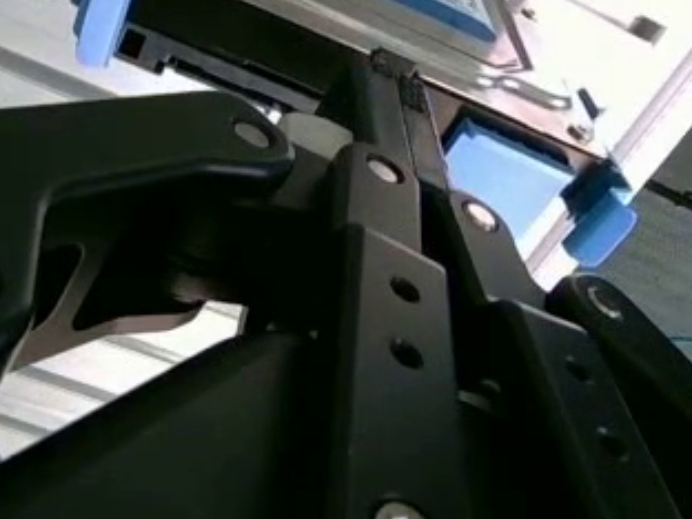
When you look at this photo, can you tell me which of the two, the surface at [449, 493] or the surface at [83, 136], is positioned farther away from the camera that took it? -> The surface at [83, 136]
What distance separates the surface at [80, 500] from the surface at [389, 324]? -> 3.4 centimetres
Please estimate how far the surface at [449, 493] lies from the surface at [38, 340]. -> 5.2 centimetres
I need to know which of the surface at [80, 500] and the surface at [38, 340] is farther from the camera. -> The surface at [38, 340]
Estimate how far the surface at [160, 103] lies from the surface at [83, 136] in the physical scene. -> 1.5 centimetres
